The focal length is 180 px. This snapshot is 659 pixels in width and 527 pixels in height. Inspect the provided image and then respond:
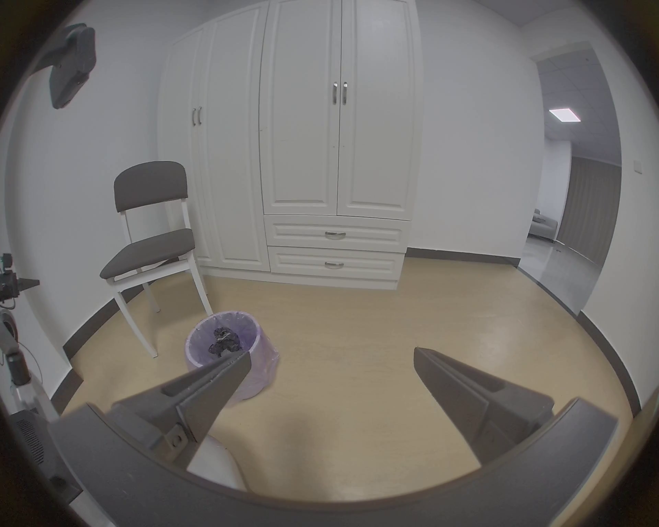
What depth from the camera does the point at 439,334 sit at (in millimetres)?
749

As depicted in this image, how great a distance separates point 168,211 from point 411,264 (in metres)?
1.90

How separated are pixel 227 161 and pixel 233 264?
637 mm

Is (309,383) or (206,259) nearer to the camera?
(309,383)

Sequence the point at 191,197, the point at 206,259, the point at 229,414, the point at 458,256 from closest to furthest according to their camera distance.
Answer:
the point at 229,414 < the point at 191,197 < the point at 206,259 < the point at 458,256

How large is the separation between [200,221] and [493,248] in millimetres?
2513

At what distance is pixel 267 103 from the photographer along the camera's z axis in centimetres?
66.0

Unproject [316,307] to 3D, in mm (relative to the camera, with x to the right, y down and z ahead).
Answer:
(-65, 235, 936)

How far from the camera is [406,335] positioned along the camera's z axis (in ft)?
2.48

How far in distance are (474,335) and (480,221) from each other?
1.16 m

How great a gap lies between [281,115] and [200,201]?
0.69 metres

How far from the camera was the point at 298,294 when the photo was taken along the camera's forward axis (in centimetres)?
103.8

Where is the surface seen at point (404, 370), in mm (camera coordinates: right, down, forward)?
(290, 414, 598)

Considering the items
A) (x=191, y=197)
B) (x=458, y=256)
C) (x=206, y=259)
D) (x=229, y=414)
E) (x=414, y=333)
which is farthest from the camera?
(x=458, y=256)

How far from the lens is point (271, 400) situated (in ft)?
1.60

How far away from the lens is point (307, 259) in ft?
3.38

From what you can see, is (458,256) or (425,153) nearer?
(425,153)

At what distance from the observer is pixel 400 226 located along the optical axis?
88.6cm

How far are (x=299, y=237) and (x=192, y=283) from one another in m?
0.86

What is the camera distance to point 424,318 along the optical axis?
0.85 meters

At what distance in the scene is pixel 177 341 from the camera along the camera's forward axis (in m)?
0.64

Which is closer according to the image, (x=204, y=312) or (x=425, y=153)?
(x=204, y=312)

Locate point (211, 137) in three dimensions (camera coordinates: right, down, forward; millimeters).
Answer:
(-649, -697, 738)
